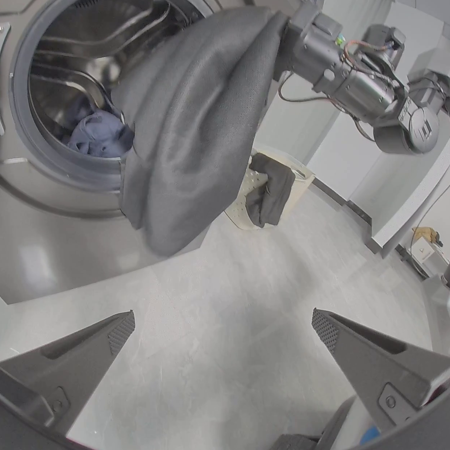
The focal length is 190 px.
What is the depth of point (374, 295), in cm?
91.4
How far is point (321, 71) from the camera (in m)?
0.145
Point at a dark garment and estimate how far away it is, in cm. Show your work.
Location: (266, 202)
Edge pixels: (254, 224), (276, 160)
Apparent size = √((276 − 254)² + (224 − 160)²) = 68 px
Physical size ≈ 26.6 cm
Distance = focal length × physical size ÷ apparent size = 190 × 26.6 ÷ 68 = 74.3 cm
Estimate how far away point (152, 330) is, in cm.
39.8
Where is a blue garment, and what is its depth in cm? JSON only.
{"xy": [100, 135], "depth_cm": 34.1}
